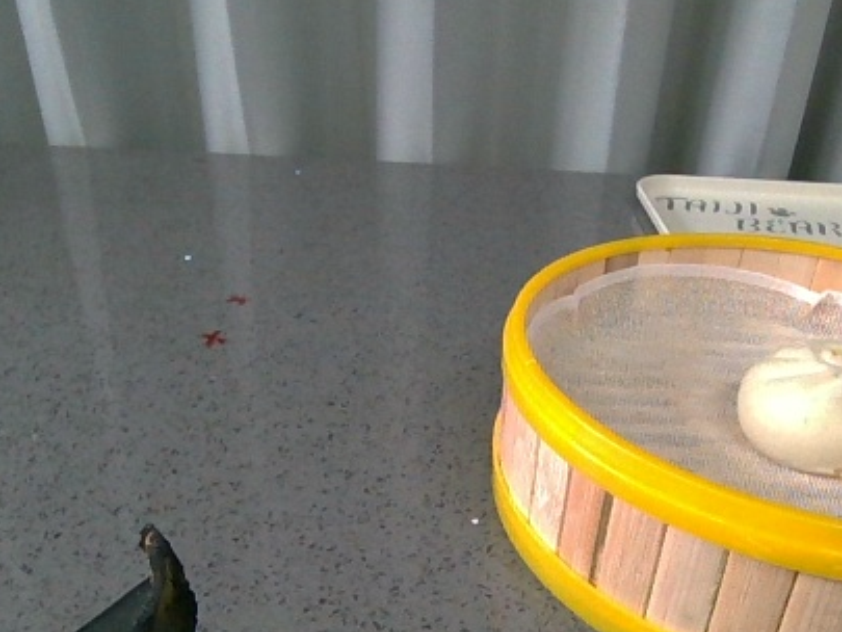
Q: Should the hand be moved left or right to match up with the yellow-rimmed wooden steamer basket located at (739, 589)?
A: Right
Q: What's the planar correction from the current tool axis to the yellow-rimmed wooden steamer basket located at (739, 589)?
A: Right 6.6 centimetres, down 7.9 centimetres
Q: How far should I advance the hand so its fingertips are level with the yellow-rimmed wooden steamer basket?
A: 9.0 centimetres
